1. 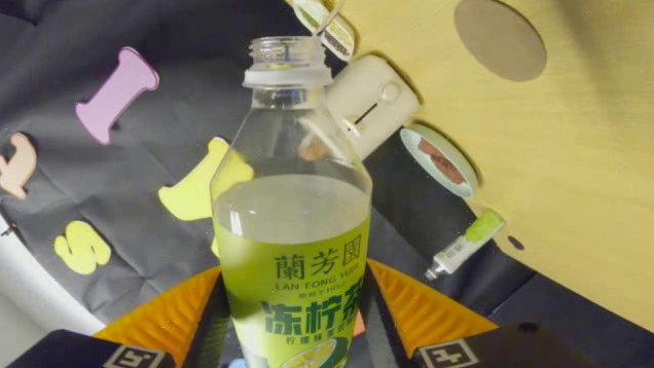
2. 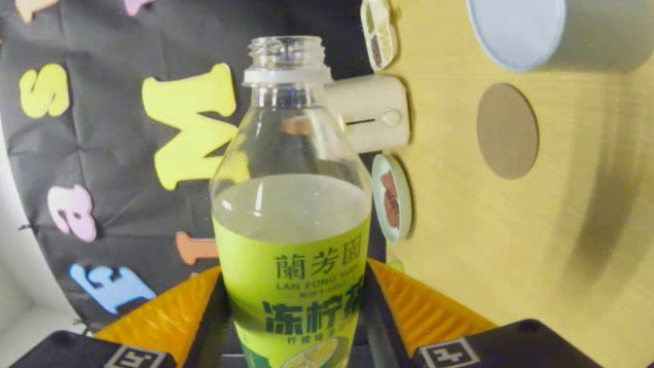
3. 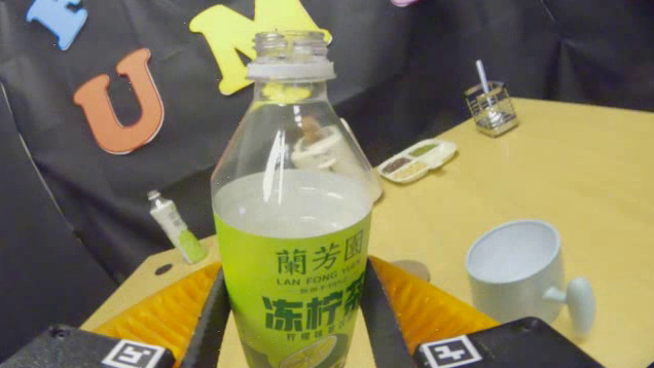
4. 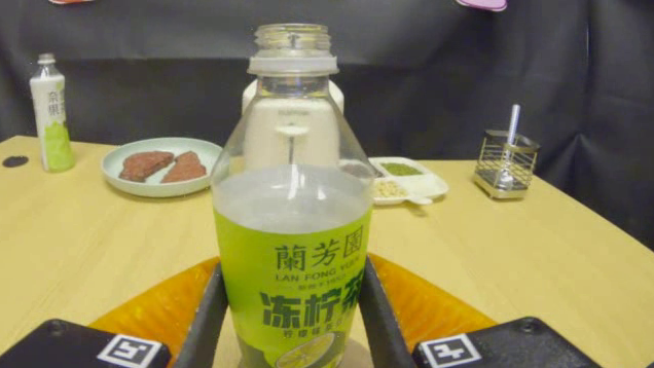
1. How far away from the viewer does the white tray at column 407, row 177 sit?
approximately 51.8 centimetres
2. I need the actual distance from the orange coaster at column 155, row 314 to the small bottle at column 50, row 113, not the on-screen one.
approximately 49.0 centimetres
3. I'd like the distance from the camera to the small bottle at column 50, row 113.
approximately 37.2 centimetres
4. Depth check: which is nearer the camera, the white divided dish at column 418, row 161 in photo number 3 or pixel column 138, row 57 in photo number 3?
the white divided dish at column 418, row 161 in photo number 3
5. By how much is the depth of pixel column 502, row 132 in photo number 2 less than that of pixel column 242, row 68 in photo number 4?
28.7 centimetres
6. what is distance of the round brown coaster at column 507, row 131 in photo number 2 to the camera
approximately 30.7 centimetres
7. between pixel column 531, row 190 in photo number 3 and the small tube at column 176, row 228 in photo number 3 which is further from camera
the small tube at column 176, row 228 in photo number 3
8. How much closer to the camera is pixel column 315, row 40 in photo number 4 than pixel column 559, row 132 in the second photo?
12.1 centimetres
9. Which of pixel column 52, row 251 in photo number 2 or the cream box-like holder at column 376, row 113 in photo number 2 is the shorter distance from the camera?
the cream box-like holder at column 376, row 113 in photo number 2
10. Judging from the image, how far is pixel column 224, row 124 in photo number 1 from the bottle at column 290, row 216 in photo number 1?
approximately 73.8 centimetres
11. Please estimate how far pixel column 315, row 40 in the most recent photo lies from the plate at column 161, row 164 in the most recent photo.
approximately 47.6 centimetres
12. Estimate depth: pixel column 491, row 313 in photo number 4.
approximately 25.5 centimetres
